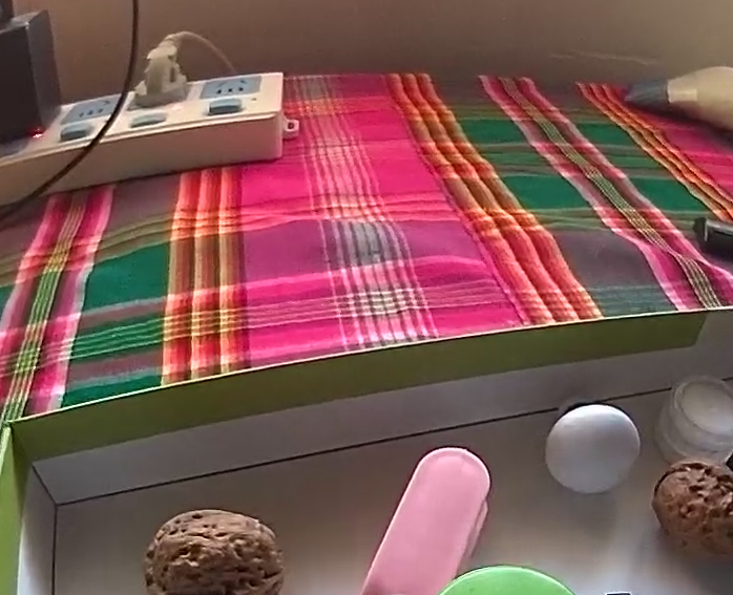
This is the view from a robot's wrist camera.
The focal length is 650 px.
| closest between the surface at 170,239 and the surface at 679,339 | surface at 679,339 |
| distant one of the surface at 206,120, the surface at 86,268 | surface at 206,120 |
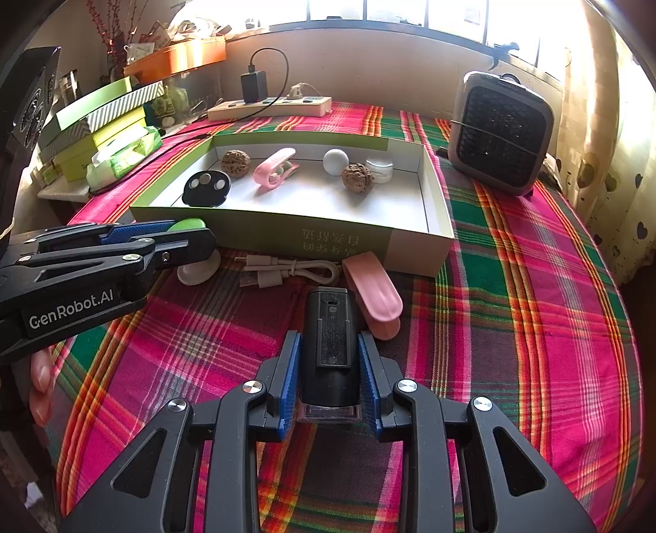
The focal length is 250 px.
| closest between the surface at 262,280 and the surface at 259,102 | surface at 262,280 |
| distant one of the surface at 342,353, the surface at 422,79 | surface at 422,79 |
